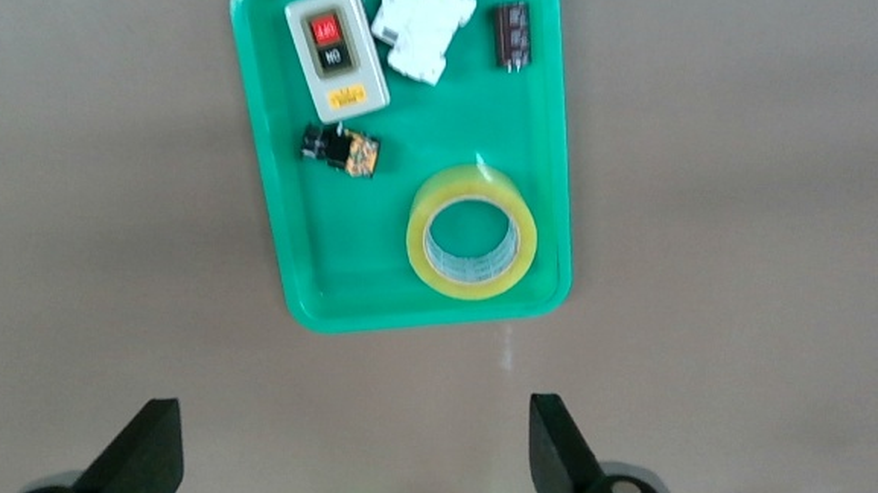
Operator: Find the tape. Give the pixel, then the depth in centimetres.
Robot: (472, 233), 55.3 centimeters
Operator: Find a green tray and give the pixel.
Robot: (346, 239)
